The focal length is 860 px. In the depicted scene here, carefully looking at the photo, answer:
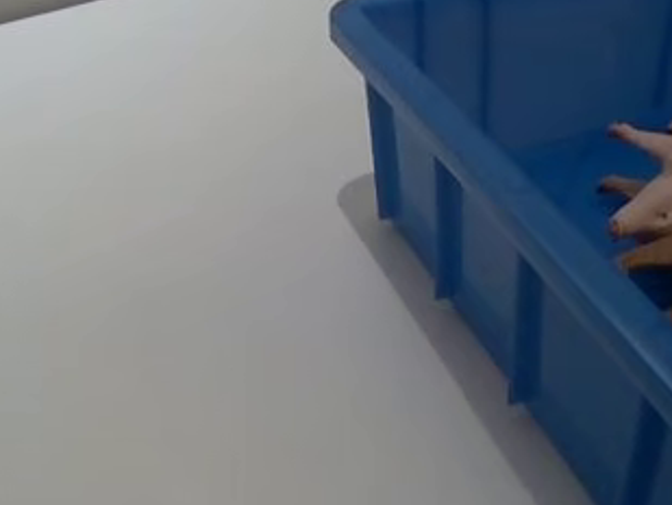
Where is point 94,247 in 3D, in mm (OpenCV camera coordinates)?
(-83, -2, 295)

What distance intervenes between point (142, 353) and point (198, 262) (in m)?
0.043

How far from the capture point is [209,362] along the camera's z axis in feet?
0.819

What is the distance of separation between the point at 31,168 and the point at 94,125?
0.035 meters

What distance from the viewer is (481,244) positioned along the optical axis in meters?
0.220

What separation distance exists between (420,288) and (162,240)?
0.092 m

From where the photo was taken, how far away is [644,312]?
15.0cm

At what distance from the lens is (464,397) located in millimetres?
232

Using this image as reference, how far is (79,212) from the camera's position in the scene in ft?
1.016

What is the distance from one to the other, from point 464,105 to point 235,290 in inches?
3.80

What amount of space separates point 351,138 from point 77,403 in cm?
15.2

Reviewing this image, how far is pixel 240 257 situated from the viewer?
285mm

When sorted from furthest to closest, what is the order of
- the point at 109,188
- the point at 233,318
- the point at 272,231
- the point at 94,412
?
the point at 109,188, the point at 272,231, the point at 233,318, the point at 94,412

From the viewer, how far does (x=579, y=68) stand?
295 millimetres

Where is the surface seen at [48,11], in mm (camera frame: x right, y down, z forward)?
(-157, -131, 472)

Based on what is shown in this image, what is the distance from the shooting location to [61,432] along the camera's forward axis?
0.756 ft

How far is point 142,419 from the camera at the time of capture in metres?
0.234

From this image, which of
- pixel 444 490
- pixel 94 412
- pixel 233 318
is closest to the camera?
pixel 444 490

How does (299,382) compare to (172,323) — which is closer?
(299,382)

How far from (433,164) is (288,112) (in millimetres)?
134

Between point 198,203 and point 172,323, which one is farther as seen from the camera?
point 198,203

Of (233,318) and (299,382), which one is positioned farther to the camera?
(233,318)

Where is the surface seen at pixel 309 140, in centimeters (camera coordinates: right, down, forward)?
(-1.0, -4.3, 33.7)
